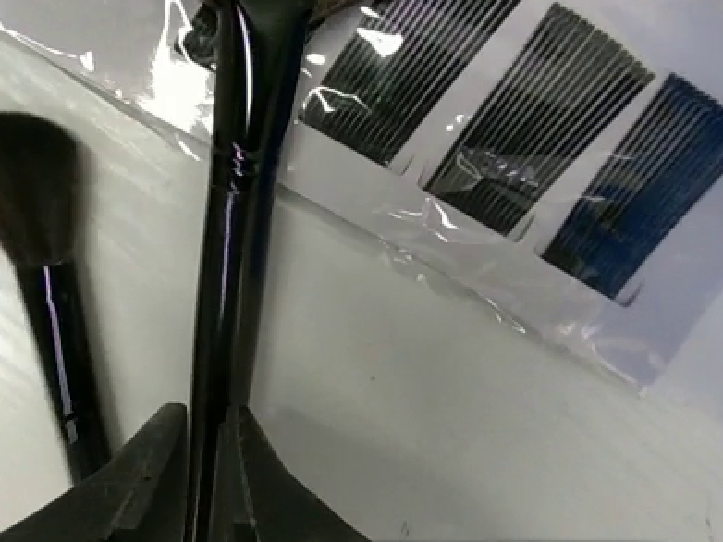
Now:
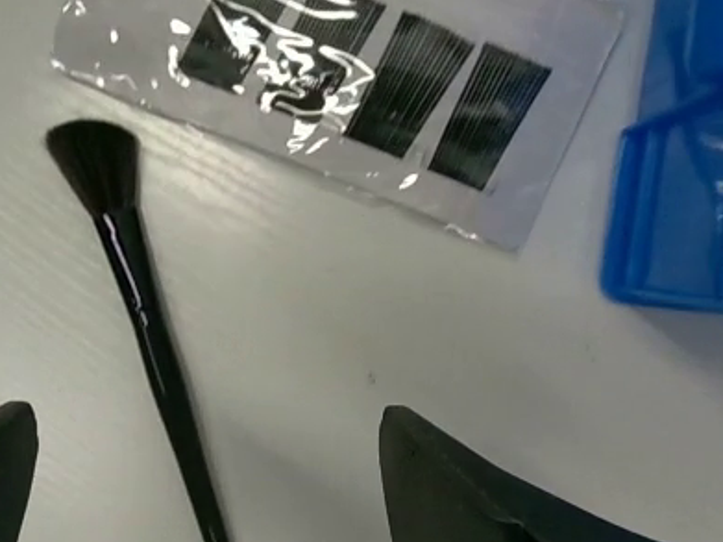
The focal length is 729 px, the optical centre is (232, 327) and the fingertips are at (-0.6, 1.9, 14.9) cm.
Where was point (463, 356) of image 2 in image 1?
[538, 513]
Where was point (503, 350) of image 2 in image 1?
[595, 512]
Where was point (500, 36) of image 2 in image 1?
[697, 73]
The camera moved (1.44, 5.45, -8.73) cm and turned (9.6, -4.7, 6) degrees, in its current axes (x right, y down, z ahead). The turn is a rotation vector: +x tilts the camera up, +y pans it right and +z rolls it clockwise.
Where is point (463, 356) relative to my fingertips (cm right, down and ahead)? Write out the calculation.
Same point in image 1: (538, 513)
Lens distortion: small
Corrected for the turn = (538, 513) rotated by (-9.6, 4.7, -6) degrees = (658, 620)
Shift in y = 620 - 356 = 264 px
Pixels from centre = 620 - 327 = 293 px
Depth = (focal length * move down - pixels from centre * move ahead) / shift = (729 * 5.45 - 293 * (-8.73)) / 264 = (3973.05 - (-2557.89)) / 264 = 6530.94 / 264 = 24.7 cm
Right of the camera = (x - centre x) * depth / focal length = (463 - 232) * 24.7 / 729 = 7.8 cm
Down from the camera = (y - centre y) * depth / focal length = (356 - 327) * 24.7 / 729 = 1.0 cm
From the fingertips = (right, down, depth) - fingertips = (7.8, 1.0, 24.7) - (-0.6, 1.9, 14.9) = (8.4, -0.9, 9.8) cm
If I closed now, would that point be between the fingertips? no
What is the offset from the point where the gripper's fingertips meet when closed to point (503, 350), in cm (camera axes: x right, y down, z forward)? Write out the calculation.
Same point in image 1: (595, 512)
Lens distortion: small
Corrected for the turn = (595, 512) rotated by (-9.6, 4.7, -6) degrees = (723, 614)
Shift in y = 614 - 350 = 264 px
Pixels from centre = 614 - 327 = 287 px
Depth = (focal length * move down - pixels from centre * move ahead) / shift = (729 * 5.45 - 287 * (-8.73)) / 264 = (3973.05 - (-2505.51)) / 264 = 6478.56 / 264 = 24.5 cm
Right of the camera = (x - centre x) * depth / focal length = (503 - 232) * 24.5 / 729 = 9.1 cm
Down from the camera = (y - centre y) * depth / focal length = (350 - 327) * 24.5 / 729 = 0.8 cm
From the fingertips = (right, down, depth) - fingertips = (9.1, 0.8, 24.5) - (-0.6, 1.9, 14.9) = (9.7, -1.1, 9.6) cm
If I closed now, would that point be between the fingertips? no
